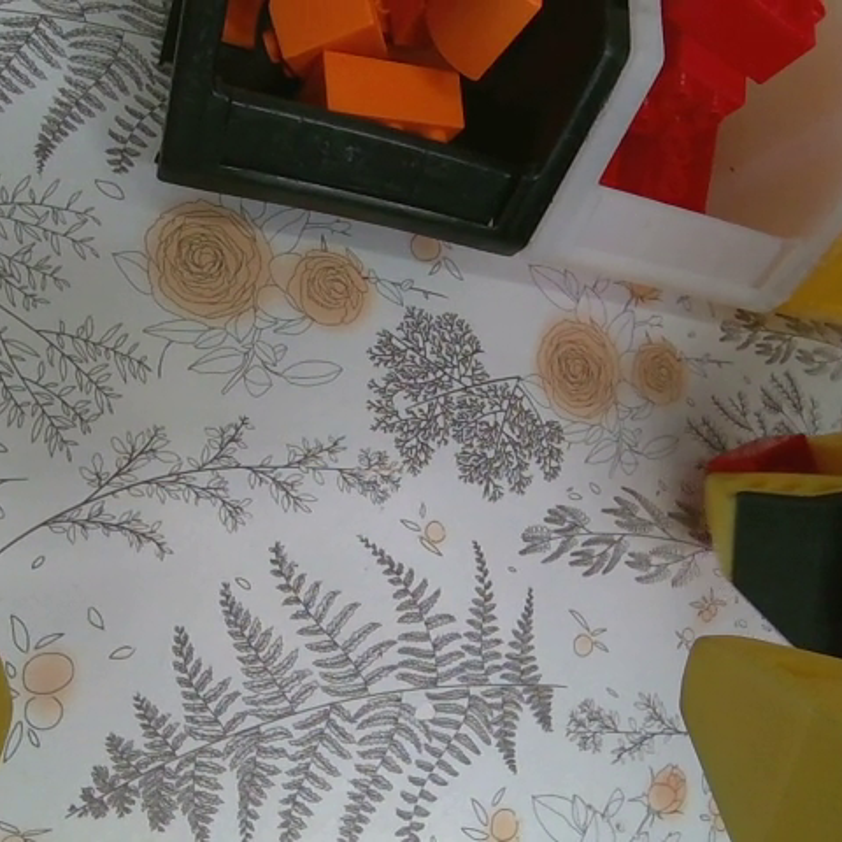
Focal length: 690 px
When the black bin at [239, 139] is moved to the small red plastic brick at [779, 455], does it go right or left in the photo?
Answer: right
Considering only the vertical axis of the image, is the small red plastic brick at [779, 455] down or up from the black bin at [239, 139]?
Answer: down
Moving the orange brick at [313, 27] horizontally to reach the small red plastic brick at [779, 455]: right or left?
Answer: right
Is the orange brick at [313, 27] down or up from the small red plastic brick at [779, 455] as it appears in the image?
Answer: up
